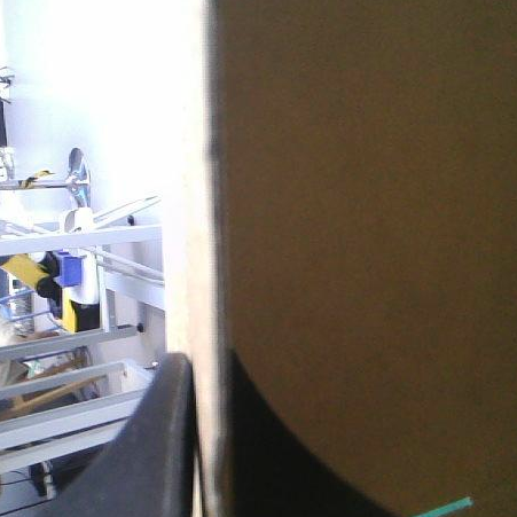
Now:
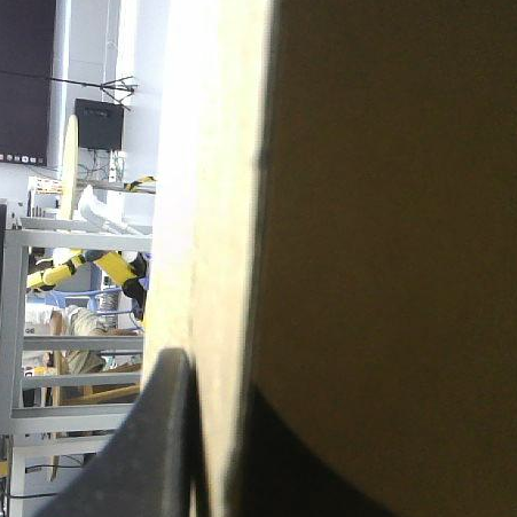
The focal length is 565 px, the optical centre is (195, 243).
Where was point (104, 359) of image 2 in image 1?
[28, 365]
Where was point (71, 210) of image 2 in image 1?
out of view
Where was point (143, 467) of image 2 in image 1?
on the gripper
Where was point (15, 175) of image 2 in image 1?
out of view
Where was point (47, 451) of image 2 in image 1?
out of view
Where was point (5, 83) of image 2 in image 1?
out of view
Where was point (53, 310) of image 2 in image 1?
out of view
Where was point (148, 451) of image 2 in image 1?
on the gripper
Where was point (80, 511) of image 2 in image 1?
on the gripper
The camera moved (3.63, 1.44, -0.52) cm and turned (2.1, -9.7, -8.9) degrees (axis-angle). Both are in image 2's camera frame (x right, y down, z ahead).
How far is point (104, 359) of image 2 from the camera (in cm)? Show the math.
Match in image 1: (28, 365)
Lens distortion: small
Corrected for the turn = (28, 365) rotated by (-2.1, 9.7, 8.9) degrees = (109, 363)
Disparity in x = 109 − 104 = 5 px, too small to triangulate
Depth by eye ≈ 349.4 cm
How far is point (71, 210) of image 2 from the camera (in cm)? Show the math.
Match in image 1: out of view, so can't triangulate
Depth by eye ≈ 299.1 cm
